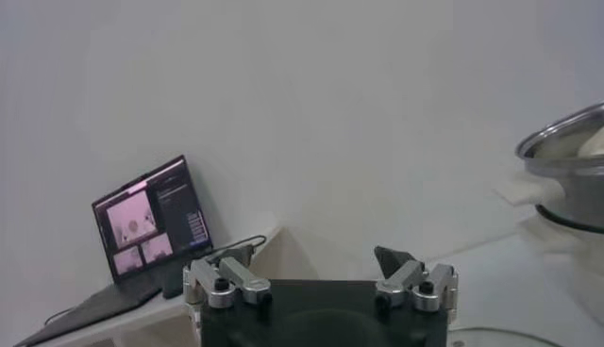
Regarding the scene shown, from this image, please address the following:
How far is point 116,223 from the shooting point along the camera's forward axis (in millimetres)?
888

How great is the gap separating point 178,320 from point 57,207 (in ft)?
1.765

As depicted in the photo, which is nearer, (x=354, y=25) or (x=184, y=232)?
(x=354, y=25)

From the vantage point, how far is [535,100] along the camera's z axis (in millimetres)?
575

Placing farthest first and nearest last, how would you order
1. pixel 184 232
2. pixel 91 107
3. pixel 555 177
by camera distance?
pixel 91 107
pixel 184 232
pixel 555 177

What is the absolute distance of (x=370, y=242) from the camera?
71.1cm

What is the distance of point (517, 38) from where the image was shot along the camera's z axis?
0.567 m

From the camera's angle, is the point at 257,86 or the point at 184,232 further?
the point at 184,232

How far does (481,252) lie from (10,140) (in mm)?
1376

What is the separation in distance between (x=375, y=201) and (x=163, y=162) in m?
0.567

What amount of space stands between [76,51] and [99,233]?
0.525m

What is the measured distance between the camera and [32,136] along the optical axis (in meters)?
0.962

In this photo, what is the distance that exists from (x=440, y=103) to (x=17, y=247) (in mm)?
1395

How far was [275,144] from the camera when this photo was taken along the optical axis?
2.430ft

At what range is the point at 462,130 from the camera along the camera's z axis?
2.035 ft

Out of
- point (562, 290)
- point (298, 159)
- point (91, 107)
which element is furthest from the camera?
point (91, 107)

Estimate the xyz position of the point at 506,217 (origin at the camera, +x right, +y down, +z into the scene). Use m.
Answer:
(0.410, 0.086, 0.622)

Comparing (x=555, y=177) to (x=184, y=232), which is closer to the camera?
(x=555, y=177)

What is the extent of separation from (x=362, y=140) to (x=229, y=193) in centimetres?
36.1

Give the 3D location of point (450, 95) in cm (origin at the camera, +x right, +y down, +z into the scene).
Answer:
(29.4, -15.8, 61.6)

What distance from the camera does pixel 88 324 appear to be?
57.7 centimetres

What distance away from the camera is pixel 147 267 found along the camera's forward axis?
2.801 ft

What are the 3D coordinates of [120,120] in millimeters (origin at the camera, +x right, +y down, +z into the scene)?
(-512, -153, 861)
